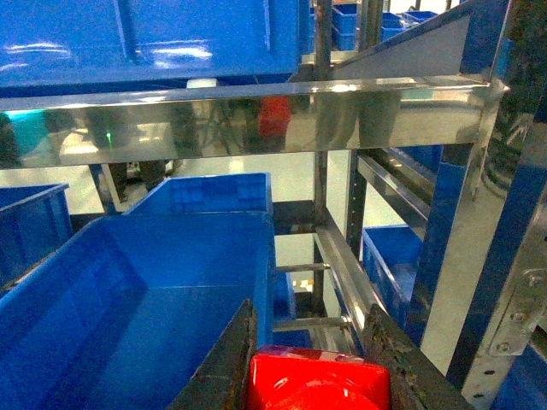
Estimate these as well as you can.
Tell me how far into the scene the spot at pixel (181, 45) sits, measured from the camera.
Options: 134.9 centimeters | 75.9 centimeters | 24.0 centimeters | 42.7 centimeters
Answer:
24.0 centimeters
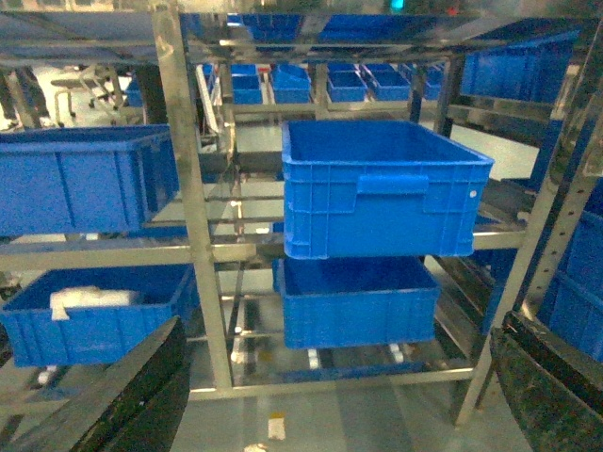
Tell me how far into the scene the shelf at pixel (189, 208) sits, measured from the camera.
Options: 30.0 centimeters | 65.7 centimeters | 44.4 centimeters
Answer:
65.7 centimeters
